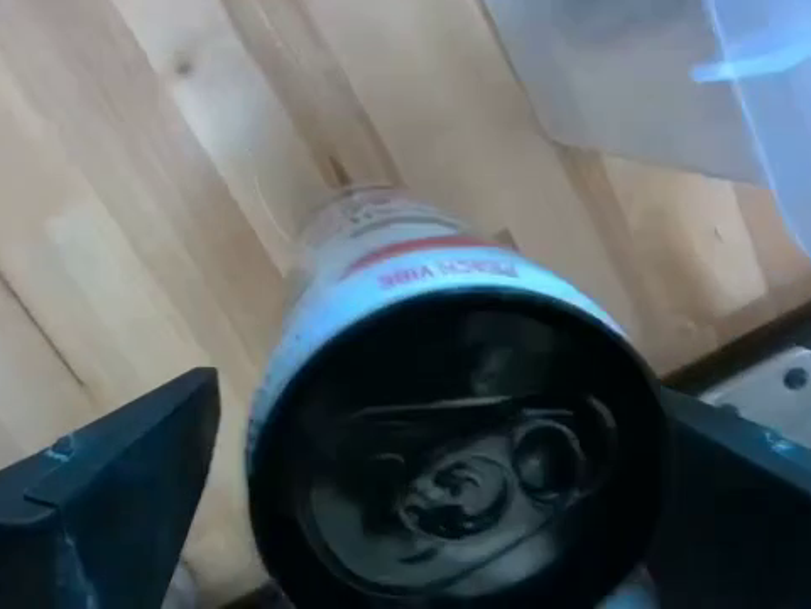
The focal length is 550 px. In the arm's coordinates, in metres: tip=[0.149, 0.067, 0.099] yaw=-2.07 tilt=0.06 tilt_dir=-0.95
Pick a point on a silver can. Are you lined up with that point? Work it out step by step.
Silver can: pixel (457, 398)
Where the gripper would land: (413, 395)
Gap right in the image ~ 0.003 m
Gap up in the image ~ 0.013 m
Image right, in the arm's axes = (cos(yaw), sin(yaw)) = (cos(-2.07), sin(-2.07)) = (-0.479, -0.878)
Image up, in the arm's axes = (-sin(yaw), cos(yaw)) = (0.878, -0.479)
Move = gap right * image right + gap up * image up = 0.003 * (-0.479, -0.878) + 0.013 * (0.878, -0.479) = (0.010, -0.009) m
Goal = tip + move = (0.149, 0.067) + (0.010, -0.009) = (0.159, 0.058) m
Length of the move = sqrt(0.010**2 + (-0.009)**2) = 0.013 m
Lined up (within 0.02 m)? 0.013 < 0.02, so yes
